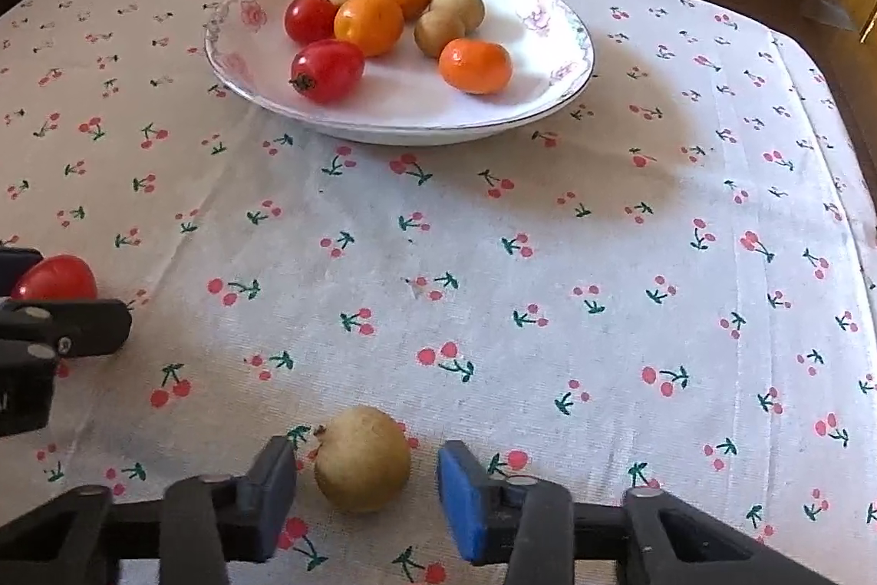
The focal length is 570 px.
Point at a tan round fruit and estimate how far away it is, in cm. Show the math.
Pixel: (363, 460)
Edge pixels: (313, 465), (411, 454)
Apparent size = √((411 − 313)² + (465 − 454)²) = 99 px
Physical size ≈ 2.5 cm
Distance = focal length × physical size ÷ apparent size = 570 × 2.5 ÷ 99 = 14.4 cm
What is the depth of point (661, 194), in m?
0.228
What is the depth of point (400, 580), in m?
0.154
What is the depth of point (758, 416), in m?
0.174
